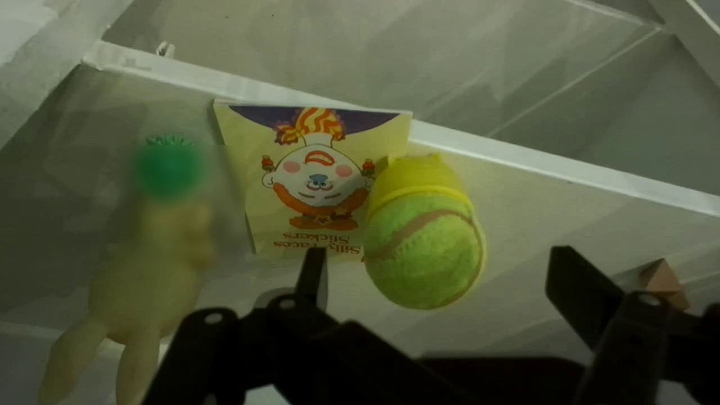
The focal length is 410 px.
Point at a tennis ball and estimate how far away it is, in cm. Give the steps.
Location: (424, 253)
Edges: (365, 256), (484, 245)
Size in the image = sqrt((484 - 365)^2 + (256 - 245)^2) = 120 px
True size ≈ 5.9 cm
Distance from the camera = focal length * true size / size in the image = 410 * 5.9 / 120 = 20.2 cm
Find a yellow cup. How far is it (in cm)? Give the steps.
Location: (419, 171)
Edges: (371, 190), (459, 180)
Size in the image = sqrt((459 - 371)^2 + (190 - 180)^2) = 89 px
True size ≈ 4.8 cm
Distance from the camera = focal length * true size / size in the image = 410 * 4.8 / 89 = 22.1 cm
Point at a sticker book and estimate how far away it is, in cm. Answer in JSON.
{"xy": [320, 186], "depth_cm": 25.8}
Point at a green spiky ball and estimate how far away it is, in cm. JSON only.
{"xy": [169, 169], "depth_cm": 22.4}
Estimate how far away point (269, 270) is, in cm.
34.8
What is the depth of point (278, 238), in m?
0.305
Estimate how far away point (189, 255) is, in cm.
24.7
